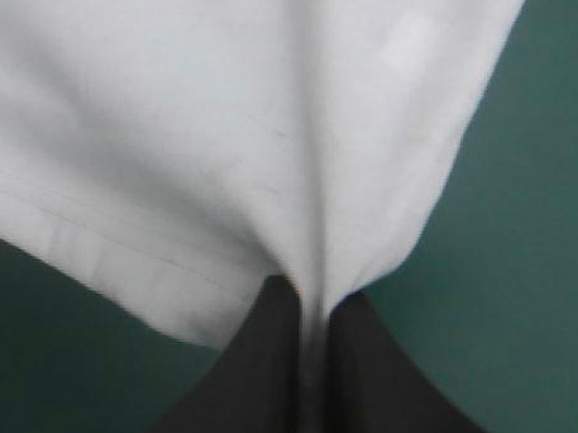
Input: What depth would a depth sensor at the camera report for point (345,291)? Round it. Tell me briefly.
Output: Its depth is about 11cm.
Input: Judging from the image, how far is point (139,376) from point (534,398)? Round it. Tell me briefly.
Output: Around 15cm, point to point.
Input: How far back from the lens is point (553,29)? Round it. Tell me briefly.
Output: Looks like 24cm.
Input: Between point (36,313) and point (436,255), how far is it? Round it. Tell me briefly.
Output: I get 16cm.
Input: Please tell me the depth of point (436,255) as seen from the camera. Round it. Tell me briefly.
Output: Depth: 24cm.
